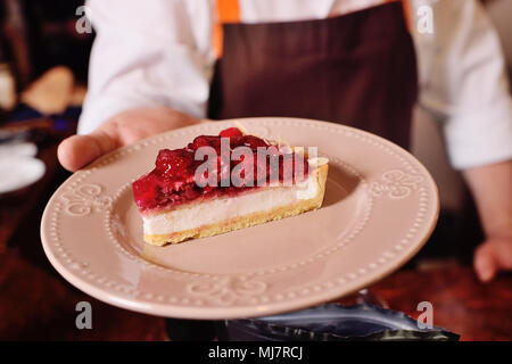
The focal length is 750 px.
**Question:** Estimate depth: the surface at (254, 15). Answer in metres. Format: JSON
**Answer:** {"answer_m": 0.602}

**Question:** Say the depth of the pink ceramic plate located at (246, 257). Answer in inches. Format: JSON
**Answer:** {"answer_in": 16.5}

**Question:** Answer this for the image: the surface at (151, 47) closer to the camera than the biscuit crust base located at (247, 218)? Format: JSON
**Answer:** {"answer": false}

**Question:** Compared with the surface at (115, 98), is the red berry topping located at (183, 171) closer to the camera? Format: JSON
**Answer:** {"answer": true}

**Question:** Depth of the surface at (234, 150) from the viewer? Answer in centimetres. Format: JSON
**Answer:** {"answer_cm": 45.7}

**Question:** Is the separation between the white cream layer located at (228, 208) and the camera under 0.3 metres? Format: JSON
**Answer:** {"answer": false}

